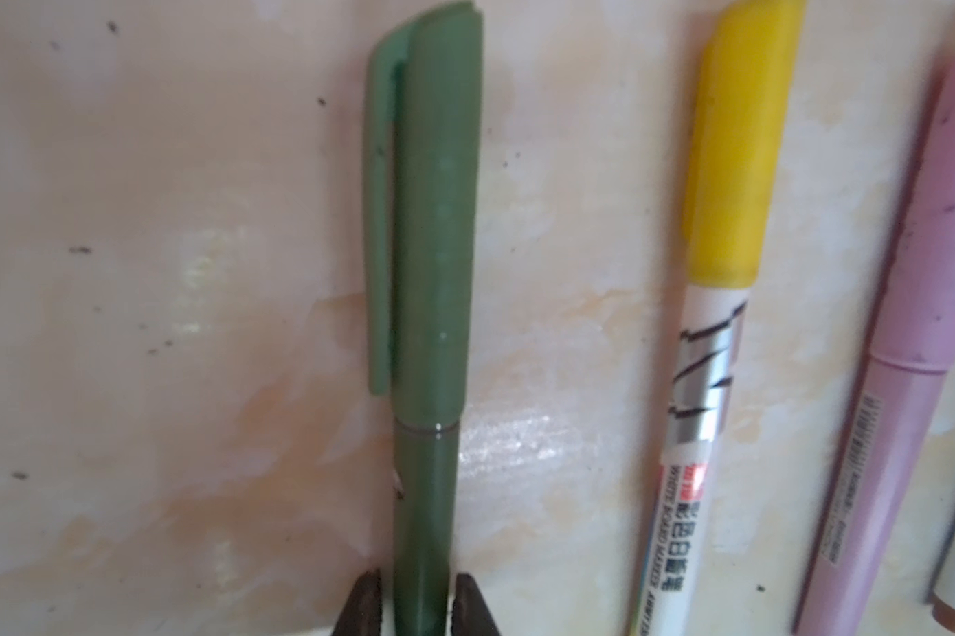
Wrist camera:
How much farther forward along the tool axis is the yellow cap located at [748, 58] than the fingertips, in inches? About 0.7 in.
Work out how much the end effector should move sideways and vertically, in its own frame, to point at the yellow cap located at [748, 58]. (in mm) It's 52 mm to the right and 91 mm up in the gripper's frame.
